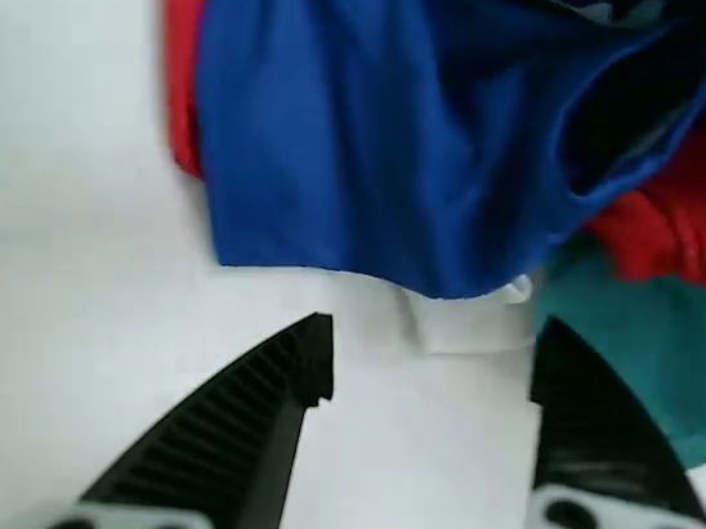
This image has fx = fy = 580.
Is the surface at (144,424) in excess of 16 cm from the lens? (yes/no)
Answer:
yes
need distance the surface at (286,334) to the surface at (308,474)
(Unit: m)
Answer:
approx. 0.135 m
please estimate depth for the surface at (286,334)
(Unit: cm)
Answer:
approx. 12.5 cm
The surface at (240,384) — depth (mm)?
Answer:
approx. 108 mm
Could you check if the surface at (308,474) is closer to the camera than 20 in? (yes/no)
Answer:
yes
